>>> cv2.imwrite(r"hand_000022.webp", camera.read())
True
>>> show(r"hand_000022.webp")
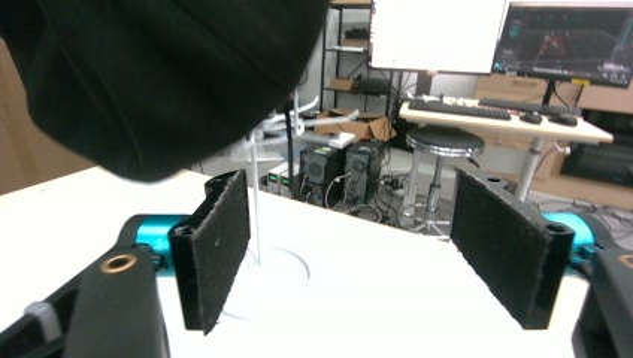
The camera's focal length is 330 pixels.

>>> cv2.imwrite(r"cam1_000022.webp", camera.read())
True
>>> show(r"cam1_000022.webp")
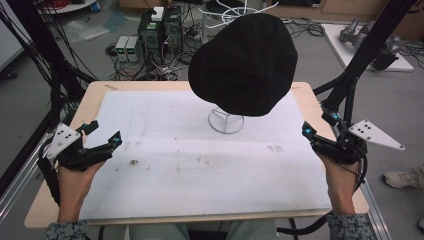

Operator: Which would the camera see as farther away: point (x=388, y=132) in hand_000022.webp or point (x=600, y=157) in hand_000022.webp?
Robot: point (x=388, y=132) in hand_000022.webp
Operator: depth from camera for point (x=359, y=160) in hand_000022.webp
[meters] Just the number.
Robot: 1.90
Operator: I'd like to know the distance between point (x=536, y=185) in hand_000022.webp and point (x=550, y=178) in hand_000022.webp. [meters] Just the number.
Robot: 0.09
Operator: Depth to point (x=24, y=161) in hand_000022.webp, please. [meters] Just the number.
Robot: 1.69
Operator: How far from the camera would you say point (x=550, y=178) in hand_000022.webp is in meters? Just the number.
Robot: 2.21
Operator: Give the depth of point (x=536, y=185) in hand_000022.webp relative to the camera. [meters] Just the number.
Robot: 2.26
